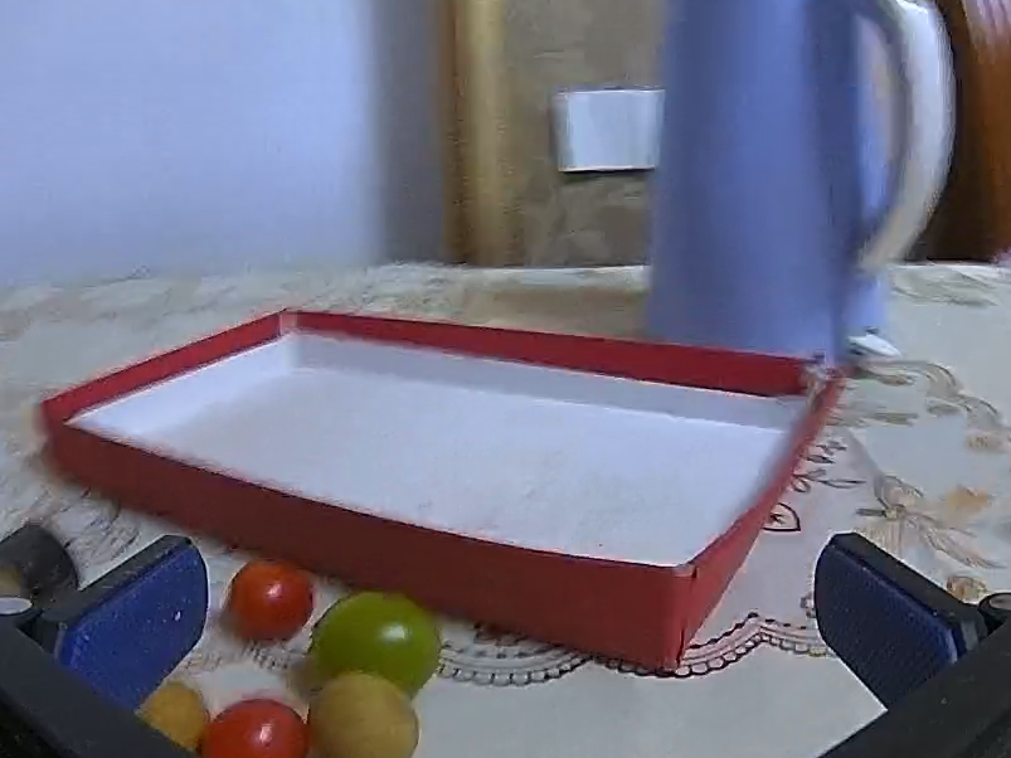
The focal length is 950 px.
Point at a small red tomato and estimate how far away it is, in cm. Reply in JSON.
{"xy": [254, 738], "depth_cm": 20.8}
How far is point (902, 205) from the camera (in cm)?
45.4
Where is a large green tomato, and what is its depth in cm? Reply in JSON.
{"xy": [387, 636], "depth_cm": 24.2}
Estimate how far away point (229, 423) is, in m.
0.469
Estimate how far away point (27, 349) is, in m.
0.617
